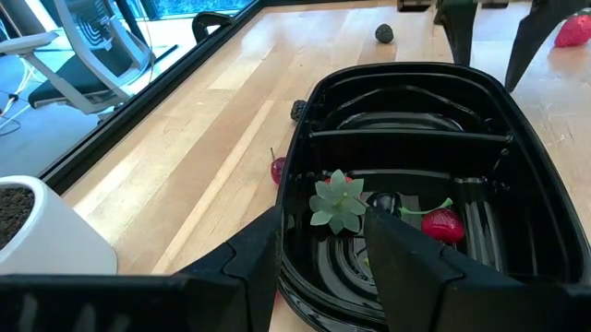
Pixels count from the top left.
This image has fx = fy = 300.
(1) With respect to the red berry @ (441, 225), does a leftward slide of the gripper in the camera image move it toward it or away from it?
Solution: away from it
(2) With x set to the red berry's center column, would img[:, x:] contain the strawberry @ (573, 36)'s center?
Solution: yes
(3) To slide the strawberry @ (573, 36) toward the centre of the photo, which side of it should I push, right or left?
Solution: right
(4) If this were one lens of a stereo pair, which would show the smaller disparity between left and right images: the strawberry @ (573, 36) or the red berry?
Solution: the strawberry
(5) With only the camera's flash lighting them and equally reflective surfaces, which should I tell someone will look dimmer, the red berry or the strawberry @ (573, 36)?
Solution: the strawberry
